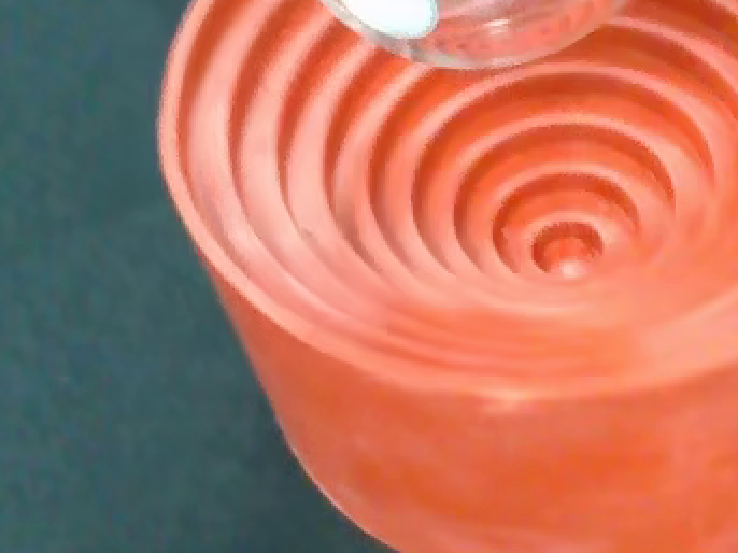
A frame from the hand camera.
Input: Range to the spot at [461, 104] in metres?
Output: 0.182 m
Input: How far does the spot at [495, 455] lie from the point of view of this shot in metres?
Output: 0.138 m
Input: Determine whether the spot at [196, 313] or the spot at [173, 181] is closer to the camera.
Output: the spot at [173, 181]
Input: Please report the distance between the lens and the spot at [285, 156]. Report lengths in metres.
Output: 0.167 m
